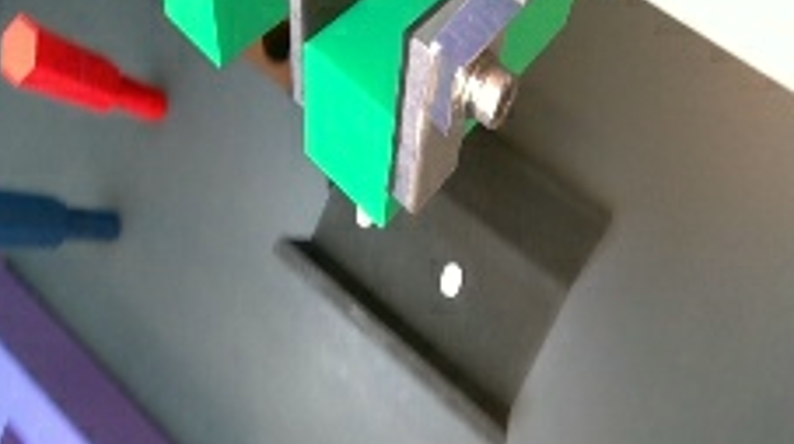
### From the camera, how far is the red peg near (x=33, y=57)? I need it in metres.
0.24 metres

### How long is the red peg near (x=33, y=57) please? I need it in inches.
4 inches

